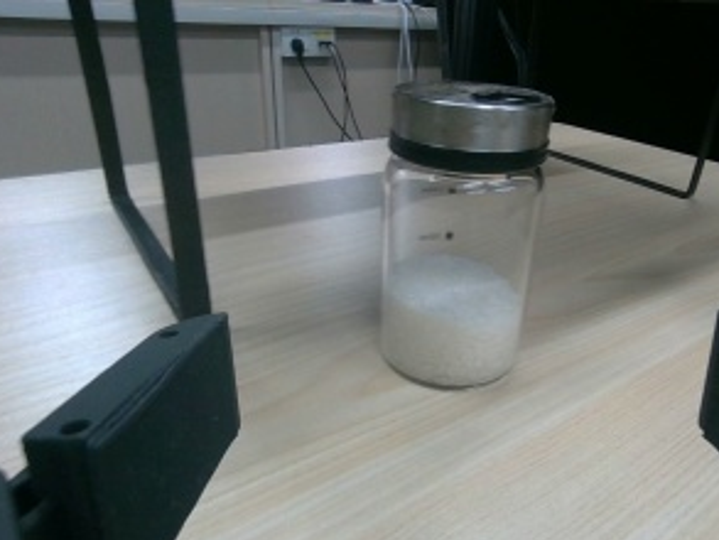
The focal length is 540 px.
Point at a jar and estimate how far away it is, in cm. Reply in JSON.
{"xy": [469, 128], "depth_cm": 20.2}
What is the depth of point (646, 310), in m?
0.34
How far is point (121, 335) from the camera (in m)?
0.28
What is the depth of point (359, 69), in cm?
155.3
